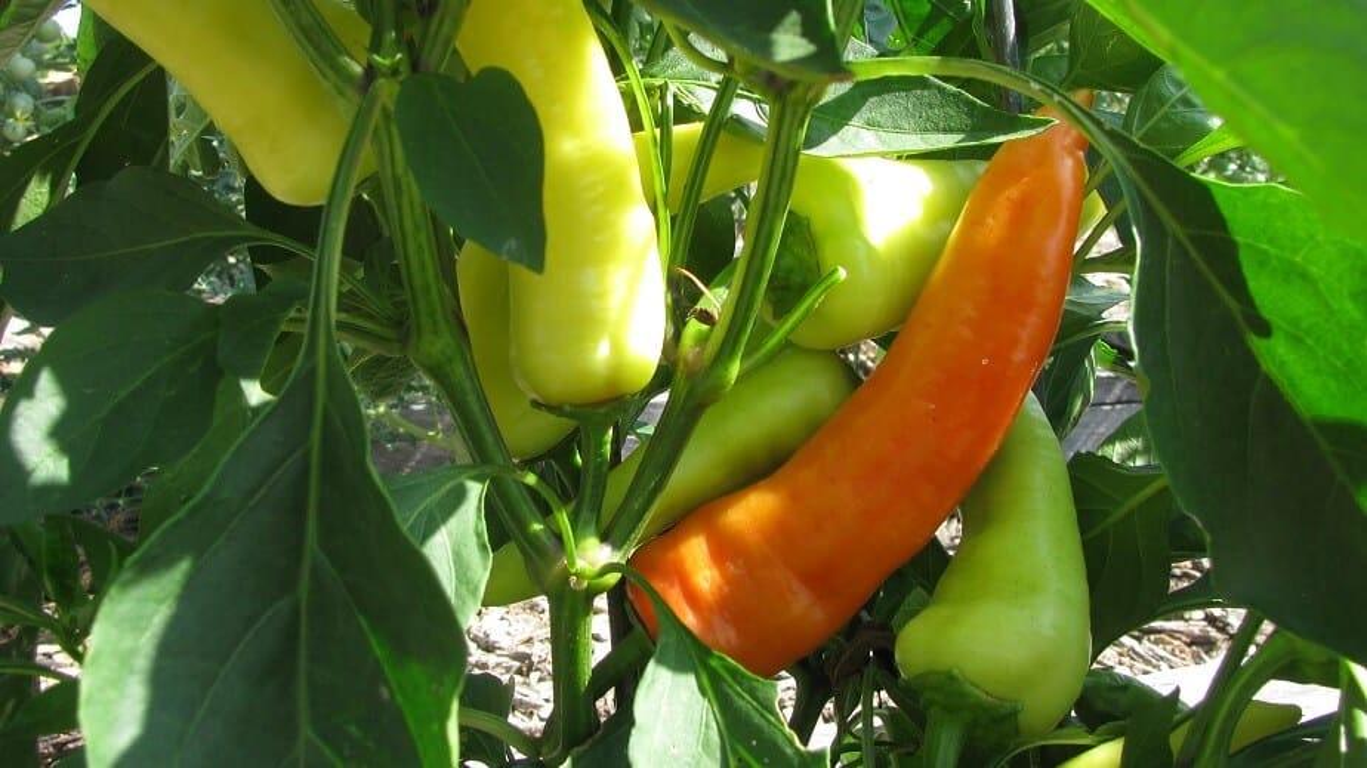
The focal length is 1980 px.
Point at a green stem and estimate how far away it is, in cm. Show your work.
Location: (454, 349)
Edge pixels: (388, 105), (543, 585)
Span in the image = √((543 - 388)² + (585 - 105)²) = 504 px
Physical span ≈ 11.0 cm
Distance from the camera = focal length · physical span / span in the image = 1980 · 11.0 / 504 = 43.2 cm
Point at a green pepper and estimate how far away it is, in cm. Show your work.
Location: (718, 450)
Edge pixels: (484, 601), (848, 367)
Span in the image = √((848 - 484)² + (601 - 367)²) = 433 px
Physical span ≈ 10.9 cm
Distance from the camera = focal length · physical span / span in the image = 1980 · 10.9 / 433 = 49.8 cm
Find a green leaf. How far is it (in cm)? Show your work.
Location: (907, 119)
Edge pixels: (812, 119), (1046, 122)
Span in the image = √((1046 - 812)² + (122 - 119)²) = 234 px
Physical span ≈ 5.3 cm
Distance from the camera = focal length · physical span / span in the image = 1980 · 5.3 / 234 = 44.8 cm
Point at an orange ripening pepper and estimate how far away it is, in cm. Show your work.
Location: (888, 429)
Edge pixels: (715, 647), (1083, 136)
Span in the image = √((1083 - 715)² + (647 - 136)²) = 630 px
Physical span ≈ 15.2 cm
Distance from the camera = focal length · physical span / span in the image = 1980 · 15.2 / 630 = 47.8 cm
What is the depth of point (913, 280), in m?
0.495
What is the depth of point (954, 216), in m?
0.501
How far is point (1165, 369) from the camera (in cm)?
40.3
